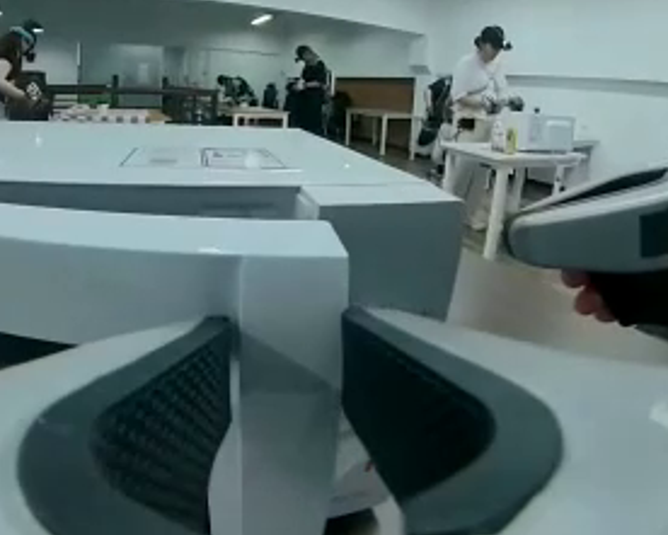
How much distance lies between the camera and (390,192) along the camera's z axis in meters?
0.18

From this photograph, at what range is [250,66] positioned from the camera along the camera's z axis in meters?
5.12

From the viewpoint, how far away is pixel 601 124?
4.05 m

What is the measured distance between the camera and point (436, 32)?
17.175ft

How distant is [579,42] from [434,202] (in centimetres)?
554.8

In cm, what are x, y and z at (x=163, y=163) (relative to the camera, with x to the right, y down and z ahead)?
(-9.7, -5.5, 18.8)

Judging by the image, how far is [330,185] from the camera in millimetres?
183

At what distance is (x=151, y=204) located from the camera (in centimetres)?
15.5

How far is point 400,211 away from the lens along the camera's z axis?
16.8cm

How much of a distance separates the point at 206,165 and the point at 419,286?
0.13 metres

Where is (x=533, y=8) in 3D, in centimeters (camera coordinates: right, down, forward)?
(297.8, -332.4, 401.7)

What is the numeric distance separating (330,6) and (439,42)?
205.4 cm

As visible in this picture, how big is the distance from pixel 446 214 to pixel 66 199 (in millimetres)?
181

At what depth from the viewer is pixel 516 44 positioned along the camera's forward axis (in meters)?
4.42

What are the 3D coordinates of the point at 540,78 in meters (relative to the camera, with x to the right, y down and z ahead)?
(3.006, -2.398, 4.409)

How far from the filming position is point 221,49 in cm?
478.1

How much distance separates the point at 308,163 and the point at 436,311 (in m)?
0.12
